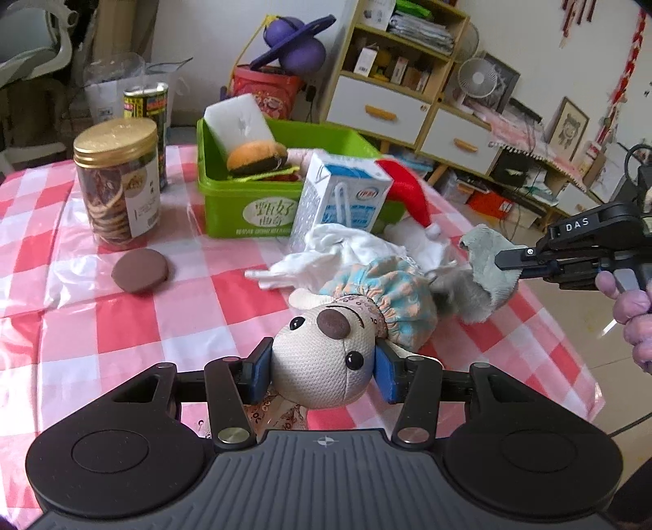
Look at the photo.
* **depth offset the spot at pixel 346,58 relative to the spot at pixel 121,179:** 65.4 cm
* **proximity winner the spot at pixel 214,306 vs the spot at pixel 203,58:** the spot at pixel 214,306
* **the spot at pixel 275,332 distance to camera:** 23.5 cm
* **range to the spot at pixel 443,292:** 24.7 cm
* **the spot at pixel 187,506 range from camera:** 3.8 cm
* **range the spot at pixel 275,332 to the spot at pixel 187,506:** 19.8 cm
